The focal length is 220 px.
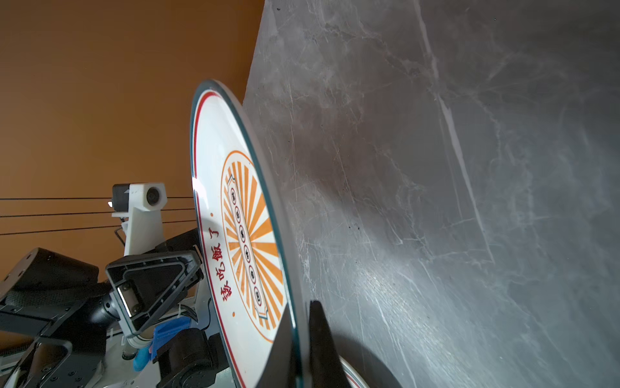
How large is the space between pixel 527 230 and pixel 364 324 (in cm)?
17.5

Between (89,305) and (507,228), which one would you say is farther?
(89,305)

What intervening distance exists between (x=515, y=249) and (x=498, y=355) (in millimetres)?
76

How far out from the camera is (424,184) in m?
0.204

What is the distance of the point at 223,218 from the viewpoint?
190 mm

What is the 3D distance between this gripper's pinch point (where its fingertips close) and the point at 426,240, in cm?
15.7

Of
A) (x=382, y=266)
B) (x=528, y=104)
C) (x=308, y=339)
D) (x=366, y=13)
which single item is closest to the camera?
(x=308, y=339)

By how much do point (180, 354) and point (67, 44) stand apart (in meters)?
0.513

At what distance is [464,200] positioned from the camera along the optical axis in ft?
0.591

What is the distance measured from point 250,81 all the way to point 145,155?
0.900 ft

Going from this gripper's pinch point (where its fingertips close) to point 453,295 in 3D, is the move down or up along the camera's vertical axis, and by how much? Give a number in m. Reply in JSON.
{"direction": "down", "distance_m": 0.035}

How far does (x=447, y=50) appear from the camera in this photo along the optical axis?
0.192m

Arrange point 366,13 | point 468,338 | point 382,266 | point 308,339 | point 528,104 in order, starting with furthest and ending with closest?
point 366,13
point 382,266
point 468,338
point 528,104
point 308,339

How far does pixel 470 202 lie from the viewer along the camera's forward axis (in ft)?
0.581

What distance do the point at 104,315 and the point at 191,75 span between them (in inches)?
16.00

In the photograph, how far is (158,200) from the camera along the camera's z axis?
26.8 cm

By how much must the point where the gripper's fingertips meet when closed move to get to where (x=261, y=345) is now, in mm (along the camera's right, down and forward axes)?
(-27, 50, 55)

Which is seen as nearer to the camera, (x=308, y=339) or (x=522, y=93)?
(x=308, y=339)

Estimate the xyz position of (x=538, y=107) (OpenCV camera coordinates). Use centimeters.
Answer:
(16.2, -5.2, 15.0)

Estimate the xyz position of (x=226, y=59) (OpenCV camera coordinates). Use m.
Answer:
(-0.163, -0.258, 0.467)

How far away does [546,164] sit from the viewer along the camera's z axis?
14.6cm

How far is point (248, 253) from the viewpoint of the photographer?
0.160 meters

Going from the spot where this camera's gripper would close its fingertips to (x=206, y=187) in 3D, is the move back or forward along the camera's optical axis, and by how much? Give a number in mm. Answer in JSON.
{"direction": "forward", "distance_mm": 109}

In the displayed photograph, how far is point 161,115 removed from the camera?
45.6cm

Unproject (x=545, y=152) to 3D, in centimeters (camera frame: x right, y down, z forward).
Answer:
(16.4, -2.2, 14.7)

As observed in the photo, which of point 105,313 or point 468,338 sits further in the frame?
point 105,313

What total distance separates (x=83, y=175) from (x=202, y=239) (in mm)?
403
